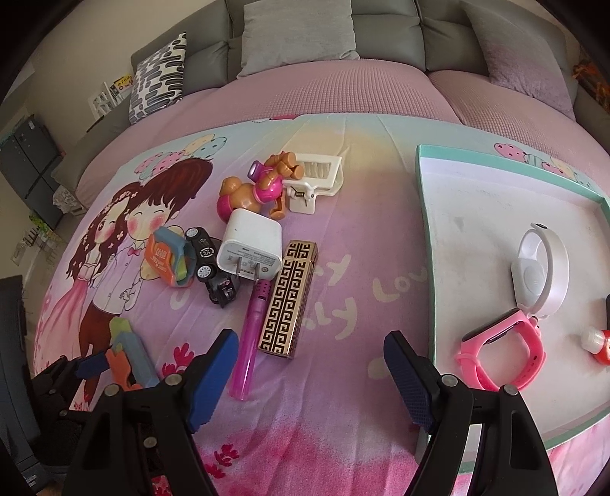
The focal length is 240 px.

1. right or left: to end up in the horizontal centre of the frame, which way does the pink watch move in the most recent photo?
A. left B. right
A
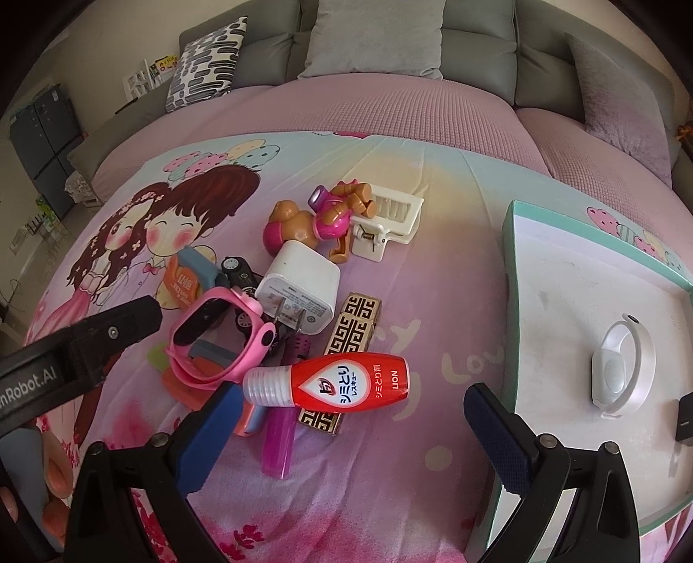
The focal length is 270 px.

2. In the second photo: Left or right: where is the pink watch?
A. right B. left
B
